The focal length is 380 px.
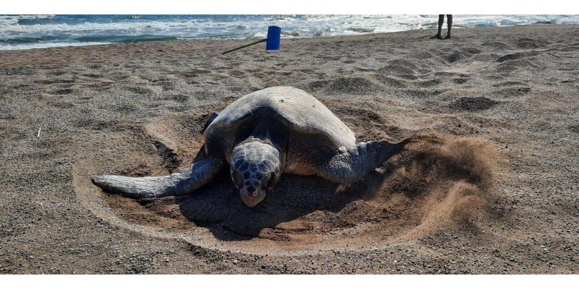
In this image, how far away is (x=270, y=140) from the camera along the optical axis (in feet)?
9.73

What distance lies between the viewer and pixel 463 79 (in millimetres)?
5562

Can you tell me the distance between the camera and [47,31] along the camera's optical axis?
48.7ft

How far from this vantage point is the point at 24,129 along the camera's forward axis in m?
3.96

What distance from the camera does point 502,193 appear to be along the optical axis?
8.39 feet

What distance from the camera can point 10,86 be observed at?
5664mm

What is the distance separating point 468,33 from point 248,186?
10.8 meters

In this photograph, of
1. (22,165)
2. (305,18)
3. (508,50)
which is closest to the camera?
(22,165)

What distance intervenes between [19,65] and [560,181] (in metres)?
8.93

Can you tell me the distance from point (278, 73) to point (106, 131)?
3.28 meters

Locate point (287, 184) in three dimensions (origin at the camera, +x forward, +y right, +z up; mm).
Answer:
(3066, -19, -324)

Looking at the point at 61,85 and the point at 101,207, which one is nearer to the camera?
the point at 101,207

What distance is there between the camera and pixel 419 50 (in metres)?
8.07

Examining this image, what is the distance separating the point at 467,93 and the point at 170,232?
406 cm

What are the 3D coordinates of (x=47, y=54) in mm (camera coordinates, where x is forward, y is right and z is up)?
(9242, -5951, 2221)

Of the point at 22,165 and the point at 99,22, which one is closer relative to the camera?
the point at 22,165

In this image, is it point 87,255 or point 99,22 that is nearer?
point 87,255

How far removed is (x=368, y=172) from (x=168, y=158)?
72.4 inches

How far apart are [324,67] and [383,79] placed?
145cm

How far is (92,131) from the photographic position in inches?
154

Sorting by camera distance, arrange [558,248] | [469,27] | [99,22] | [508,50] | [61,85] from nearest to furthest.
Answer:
1. [558,248]
2. [61,85]
3. [508,50]
4. [469,27]
5. [99,22]

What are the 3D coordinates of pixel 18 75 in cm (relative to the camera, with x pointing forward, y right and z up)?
(641, -461, 117)

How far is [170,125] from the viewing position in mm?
4191
